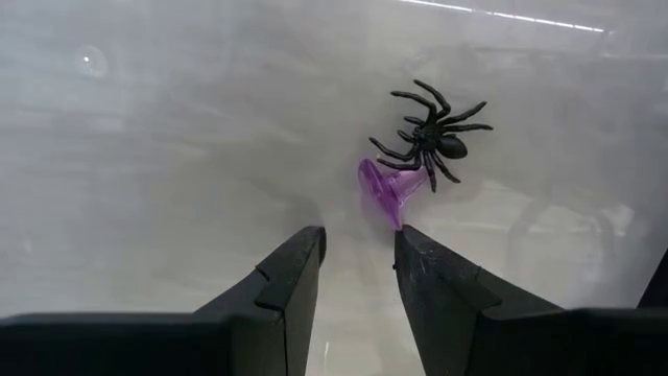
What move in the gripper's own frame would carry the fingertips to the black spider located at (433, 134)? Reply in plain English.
I can touch the black spider located at (433, 134) with my fingertips by moving 1.7 cm right, 3.6 cm up and 0.3 cm back.
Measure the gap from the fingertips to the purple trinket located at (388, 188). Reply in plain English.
The distance from the fingertips to the purple trinket located at (388, 188) is 2.3 cm.
